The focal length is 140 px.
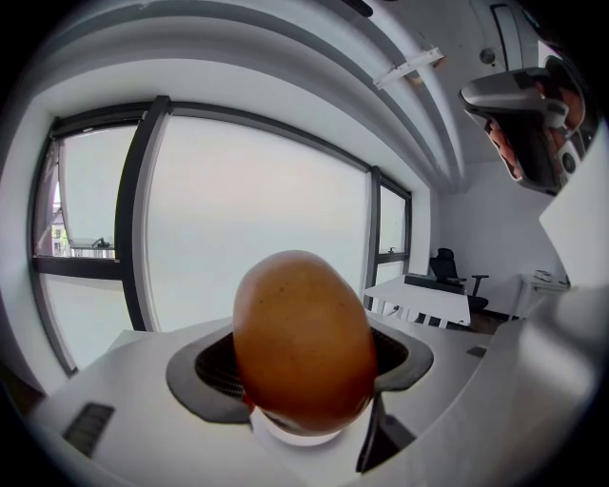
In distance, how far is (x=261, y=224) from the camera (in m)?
0.768

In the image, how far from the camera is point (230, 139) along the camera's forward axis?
0.629 metres

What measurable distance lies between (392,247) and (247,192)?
157.5 cm

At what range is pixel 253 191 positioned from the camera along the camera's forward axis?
730 mm

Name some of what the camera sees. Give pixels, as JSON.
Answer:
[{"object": "food", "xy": [303, 341]}]

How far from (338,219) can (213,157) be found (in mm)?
900

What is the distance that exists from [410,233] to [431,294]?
3.863 feet

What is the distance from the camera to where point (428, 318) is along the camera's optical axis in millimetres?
563

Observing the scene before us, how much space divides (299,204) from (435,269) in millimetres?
1950

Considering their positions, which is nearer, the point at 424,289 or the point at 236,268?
the point at 236,268

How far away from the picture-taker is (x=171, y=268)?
21.23 inches

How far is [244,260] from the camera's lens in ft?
2.395

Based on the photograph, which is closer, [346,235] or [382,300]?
[382,300]

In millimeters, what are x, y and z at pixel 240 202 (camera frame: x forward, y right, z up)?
(698, -335, 218)

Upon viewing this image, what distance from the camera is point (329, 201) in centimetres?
101.5

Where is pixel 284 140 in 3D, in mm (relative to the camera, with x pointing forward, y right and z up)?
(795, -124, 661)

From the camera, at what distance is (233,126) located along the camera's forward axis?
0.625 meters
